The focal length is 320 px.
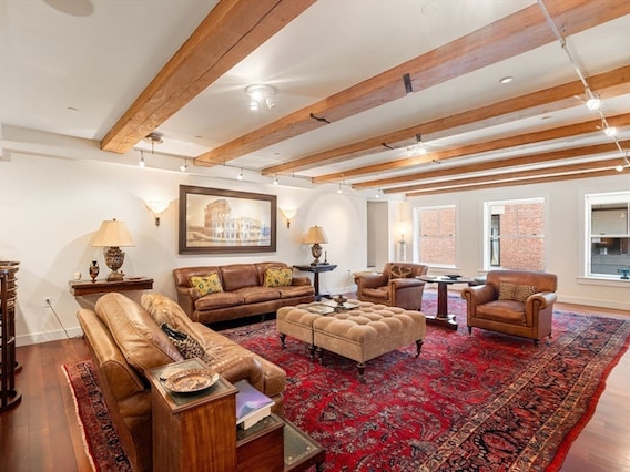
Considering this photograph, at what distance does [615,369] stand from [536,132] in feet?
8.88

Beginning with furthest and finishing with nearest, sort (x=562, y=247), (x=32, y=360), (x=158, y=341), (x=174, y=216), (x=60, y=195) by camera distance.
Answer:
(x=562, y=247)
(x=174, y=216)
(x=60, y=195)
(x=32, y=360)
(x=158, y=341)

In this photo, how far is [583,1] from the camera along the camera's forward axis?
5.32 ft

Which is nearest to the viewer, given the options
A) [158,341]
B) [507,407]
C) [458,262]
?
[158,341]

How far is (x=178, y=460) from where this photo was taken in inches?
48.1

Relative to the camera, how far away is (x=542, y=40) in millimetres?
1883

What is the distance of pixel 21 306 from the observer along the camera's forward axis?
3.83 metres

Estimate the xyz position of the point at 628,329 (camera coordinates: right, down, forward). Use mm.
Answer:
(4323, 1295, 4591)

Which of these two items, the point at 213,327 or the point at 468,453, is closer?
the point at 468,453

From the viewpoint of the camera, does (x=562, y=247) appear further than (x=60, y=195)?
Yes

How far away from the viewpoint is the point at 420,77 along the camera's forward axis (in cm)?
229

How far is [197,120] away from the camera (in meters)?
3.44

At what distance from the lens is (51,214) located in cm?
400

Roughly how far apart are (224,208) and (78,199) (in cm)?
207

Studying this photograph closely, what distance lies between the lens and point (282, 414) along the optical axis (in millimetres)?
2133

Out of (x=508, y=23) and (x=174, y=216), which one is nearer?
(x=508, y=23)

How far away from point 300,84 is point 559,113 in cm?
275

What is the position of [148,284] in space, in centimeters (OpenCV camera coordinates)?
(-229, 66, 437)

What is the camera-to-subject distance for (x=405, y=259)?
29.2 ft

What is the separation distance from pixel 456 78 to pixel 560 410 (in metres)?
2.65

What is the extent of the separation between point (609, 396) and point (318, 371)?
243 cm

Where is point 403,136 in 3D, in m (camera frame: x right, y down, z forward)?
(1.03, -1.16, 3.81)

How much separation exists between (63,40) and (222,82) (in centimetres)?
103
